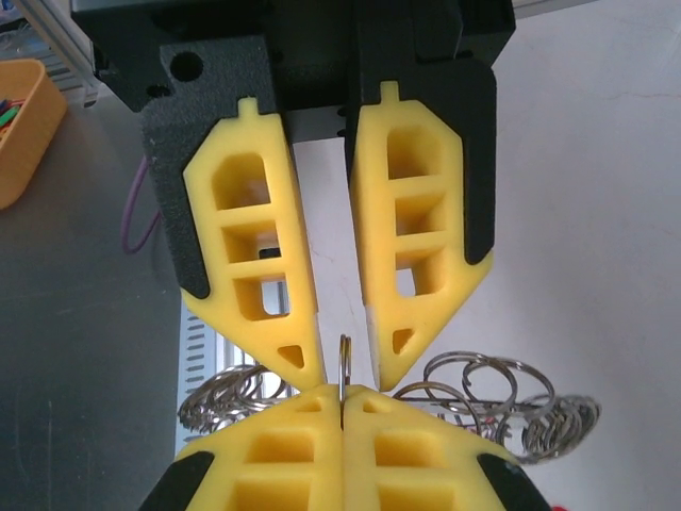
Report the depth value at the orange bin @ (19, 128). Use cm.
Close to 55.3 cm.
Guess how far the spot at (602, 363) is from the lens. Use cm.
About 36.0 cm.
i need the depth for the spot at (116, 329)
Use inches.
Around 17.7 in.
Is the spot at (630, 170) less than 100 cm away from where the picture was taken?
Yes.
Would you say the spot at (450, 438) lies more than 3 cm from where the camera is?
Yes.
